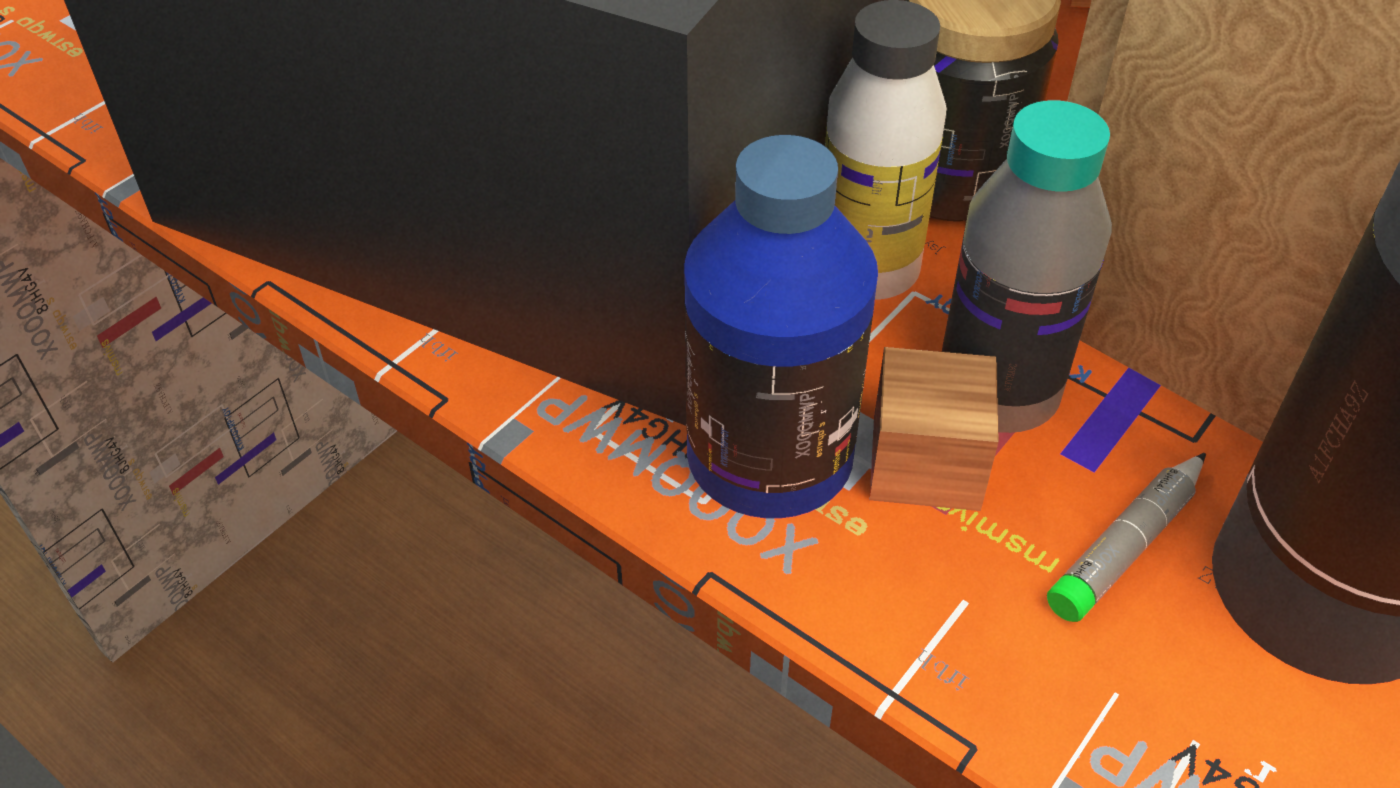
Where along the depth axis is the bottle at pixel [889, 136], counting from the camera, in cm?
49.0
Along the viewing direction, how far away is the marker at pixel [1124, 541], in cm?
45.4
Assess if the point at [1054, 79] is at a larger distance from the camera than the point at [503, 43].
Yes
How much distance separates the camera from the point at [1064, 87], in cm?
64.6
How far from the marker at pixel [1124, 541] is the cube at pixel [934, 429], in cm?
7.4
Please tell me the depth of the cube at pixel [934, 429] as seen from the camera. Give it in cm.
45.4
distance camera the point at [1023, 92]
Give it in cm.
53.0
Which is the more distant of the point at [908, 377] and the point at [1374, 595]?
point at [908, 377]
